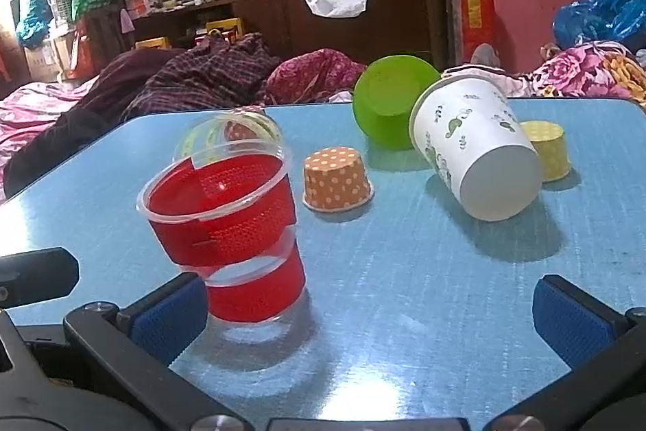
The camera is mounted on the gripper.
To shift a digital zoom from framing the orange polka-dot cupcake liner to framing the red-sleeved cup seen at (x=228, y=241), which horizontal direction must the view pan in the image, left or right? left
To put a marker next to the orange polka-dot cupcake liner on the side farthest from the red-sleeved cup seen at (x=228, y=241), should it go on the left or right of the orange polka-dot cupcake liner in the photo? right
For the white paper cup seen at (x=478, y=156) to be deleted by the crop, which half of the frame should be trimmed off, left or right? right
